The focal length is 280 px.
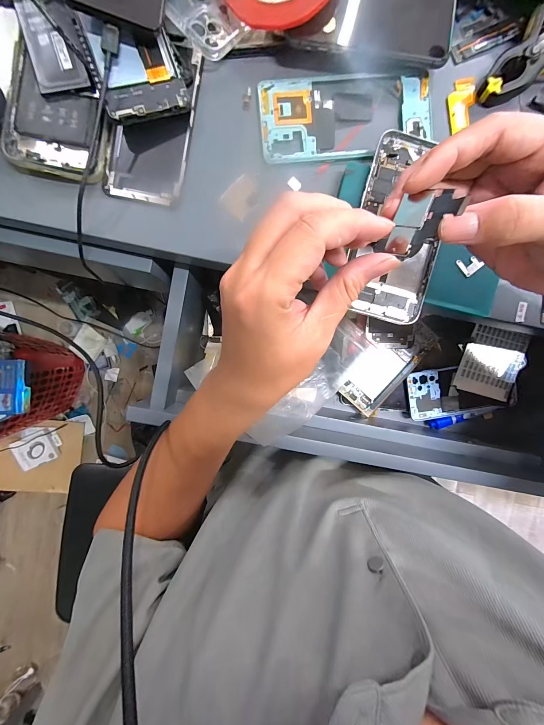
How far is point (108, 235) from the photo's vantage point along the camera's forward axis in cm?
27.5

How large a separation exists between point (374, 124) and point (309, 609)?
403 mm

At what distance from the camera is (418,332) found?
42.6cm

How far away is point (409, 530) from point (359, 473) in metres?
0.12

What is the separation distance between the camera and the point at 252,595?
186 millimetres

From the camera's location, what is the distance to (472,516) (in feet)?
0.81

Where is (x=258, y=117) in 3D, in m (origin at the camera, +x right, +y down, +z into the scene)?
(-0.013, -0.231, 0.265)

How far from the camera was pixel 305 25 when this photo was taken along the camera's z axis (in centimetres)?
24.1

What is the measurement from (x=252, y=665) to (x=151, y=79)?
0.43 m

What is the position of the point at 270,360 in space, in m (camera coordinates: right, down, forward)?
(-0.001, -0.001, 0.168)

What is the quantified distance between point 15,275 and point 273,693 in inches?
50.62

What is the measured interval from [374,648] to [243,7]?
477 mm

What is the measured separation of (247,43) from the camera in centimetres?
26.1

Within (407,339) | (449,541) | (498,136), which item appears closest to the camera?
(498,136)

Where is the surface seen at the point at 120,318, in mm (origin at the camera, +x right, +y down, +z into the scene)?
(-514, -148, 960)

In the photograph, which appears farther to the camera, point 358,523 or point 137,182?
point 137,182

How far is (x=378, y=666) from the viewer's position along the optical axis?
15.2 cm

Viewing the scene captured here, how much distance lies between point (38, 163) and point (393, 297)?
340 millimetres

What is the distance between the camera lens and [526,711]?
0.12 metres

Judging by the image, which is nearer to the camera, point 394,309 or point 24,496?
point 394,309

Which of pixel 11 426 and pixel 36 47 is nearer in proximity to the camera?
pixel 36 47

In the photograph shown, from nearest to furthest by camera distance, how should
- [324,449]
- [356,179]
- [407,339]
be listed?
[356,179], [324,449], [407,339]

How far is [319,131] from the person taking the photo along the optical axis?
26.8 cm
